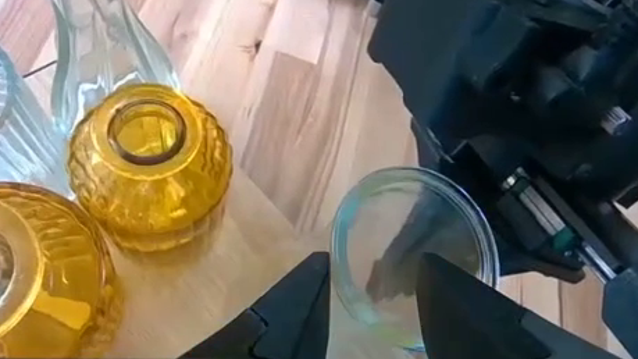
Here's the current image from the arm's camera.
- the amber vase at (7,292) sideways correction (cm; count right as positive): -10
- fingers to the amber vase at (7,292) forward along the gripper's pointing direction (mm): 10
